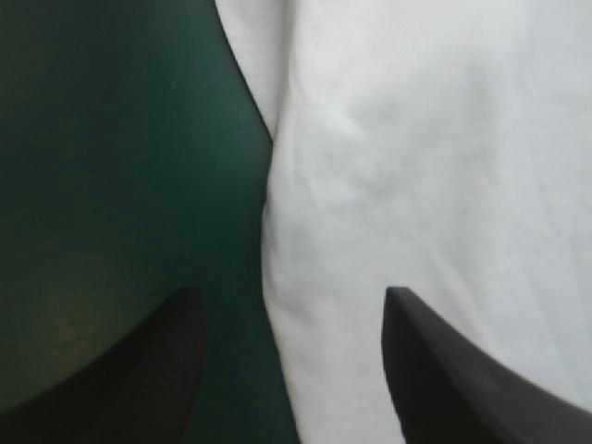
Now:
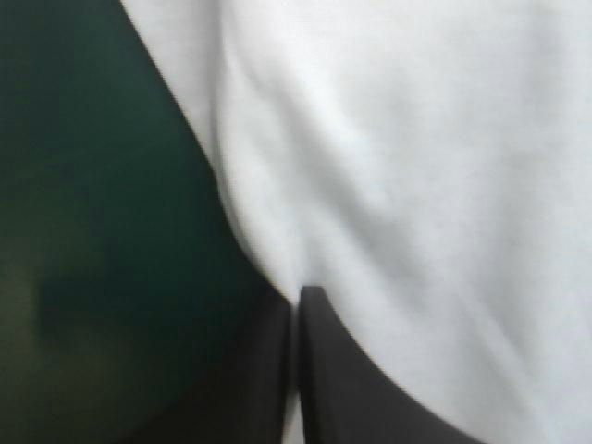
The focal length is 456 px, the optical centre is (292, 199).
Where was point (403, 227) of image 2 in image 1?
[396, 195]
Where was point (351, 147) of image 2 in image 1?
[364, 142]
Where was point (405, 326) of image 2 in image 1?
[395, 262]
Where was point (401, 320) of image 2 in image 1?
[393, 257]
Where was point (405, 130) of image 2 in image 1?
[399, 135]
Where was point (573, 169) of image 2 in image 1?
[512, 167]
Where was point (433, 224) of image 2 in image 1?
[415, 195]
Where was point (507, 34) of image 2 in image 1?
[466, 79]
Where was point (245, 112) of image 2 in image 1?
[301, 117]
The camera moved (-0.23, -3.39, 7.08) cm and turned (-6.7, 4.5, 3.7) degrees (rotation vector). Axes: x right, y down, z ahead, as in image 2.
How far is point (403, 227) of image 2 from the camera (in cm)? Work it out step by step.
Same point in image 1: (396, 195)
Lens distortion: small
Without the rotation = (396, 195) rotated by (6.7, -4.5, -3.7) degrees = (357, 136)
Disparity in y = 136 - 227 = -91 px
Pixels from centre = 136 - 199 = -63 px
Depth = (focal length * move down - pixels from centre * move ahead) / disparity = (456 * (-3.39) - (-63) * 7.08) / (-91) = (-1545.84 - (-446.04)) / (-91) = -1099.8 / (-91) = 12.1 cm
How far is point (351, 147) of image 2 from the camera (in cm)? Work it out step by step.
Same point in image 1: (364, 142)
Lens distortion: small
Without the rotation = (364, 142) rotated by (6.7, -4.5, -3.7) degrees = (323, 84)
Disparity in y = 84 - 147 = -63 px
Pixels from centre = 84 - 199 = -115 px
Depth = (focal length * move down - pixels from centre * move ahead) / disparity = (456 * (-3.39) - (-115) * 7.08) / (-63) = (-1545.84 - (-814.2)) / (-63) = -731.64 / (-63) = 11.6 cm
